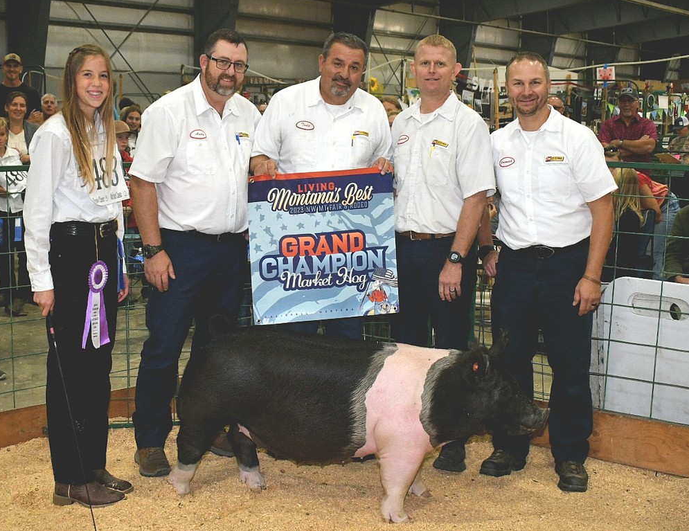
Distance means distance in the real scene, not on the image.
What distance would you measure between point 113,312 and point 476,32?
64.6ft

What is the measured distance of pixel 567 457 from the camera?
12.0ft

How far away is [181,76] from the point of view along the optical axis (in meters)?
14.8

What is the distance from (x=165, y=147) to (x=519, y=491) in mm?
2204

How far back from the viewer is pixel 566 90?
1380 cm

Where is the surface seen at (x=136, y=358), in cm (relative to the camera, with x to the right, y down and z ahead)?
(-154, 69, 572)

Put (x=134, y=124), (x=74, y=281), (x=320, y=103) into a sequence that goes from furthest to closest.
(x=134, y=124) > (x=320, y=103) > (x=74, y=281)

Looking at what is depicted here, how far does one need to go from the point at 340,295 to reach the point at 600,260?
3.71 ft

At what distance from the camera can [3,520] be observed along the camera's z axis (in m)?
3.13

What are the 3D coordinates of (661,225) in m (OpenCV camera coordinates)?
(2.39, -0.30, 5.97)

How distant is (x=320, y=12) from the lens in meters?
17.9

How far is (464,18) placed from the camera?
67.1ft

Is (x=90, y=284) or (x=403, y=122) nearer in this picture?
(x=90, y=284)

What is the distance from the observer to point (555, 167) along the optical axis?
3.36 m

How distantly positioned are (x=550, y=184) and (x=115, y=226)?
1.83m

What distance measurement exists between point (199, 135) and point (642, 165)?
6.78 ft

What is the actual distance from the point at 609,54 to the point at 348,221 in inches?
984

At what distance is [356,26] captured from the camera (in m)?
17.9

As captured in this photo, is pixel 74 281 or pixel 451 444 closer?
pixel 74 281

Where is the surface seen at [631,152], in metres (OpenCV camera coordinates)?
(2.73, -1.08, 7.55)

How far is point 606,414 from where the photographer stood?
395 centimetres

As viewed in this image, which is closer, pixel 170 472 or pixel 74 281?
pixel 74 281

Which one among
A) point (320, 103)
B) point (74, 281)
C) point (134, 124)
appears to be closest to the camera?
point (74, 281)
